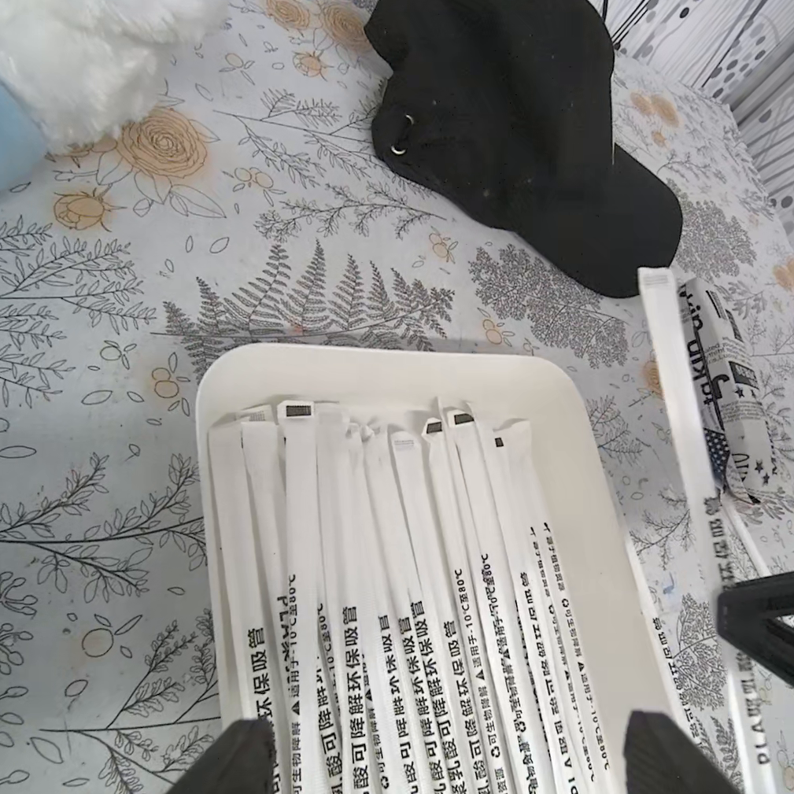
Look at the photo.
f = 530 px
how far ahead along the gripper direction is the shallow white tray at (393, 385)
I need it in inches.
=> 6.7 in
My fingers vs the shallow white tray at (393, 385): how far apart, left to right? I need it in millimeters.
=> left by 22 mm
